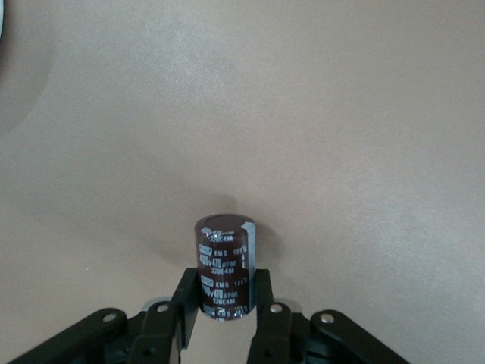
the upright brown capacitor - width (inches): 1.1
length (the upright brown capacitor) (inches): 2.0
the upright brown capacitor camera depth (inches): 5.3
